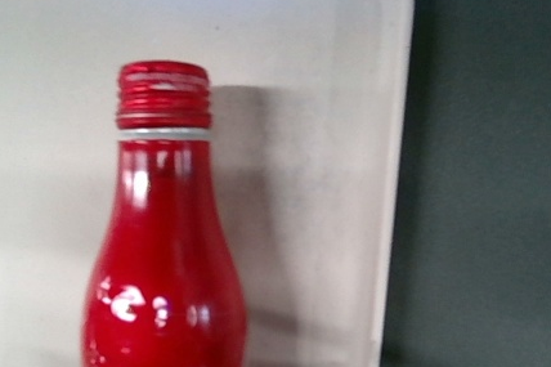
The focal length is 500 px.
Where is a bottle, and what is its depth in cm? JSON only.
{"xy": [162, 334], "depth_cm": 13.8}
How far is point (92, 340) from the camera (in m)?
0.145
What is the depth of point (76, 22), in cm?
19.7
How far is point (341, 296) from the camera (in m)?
0.175
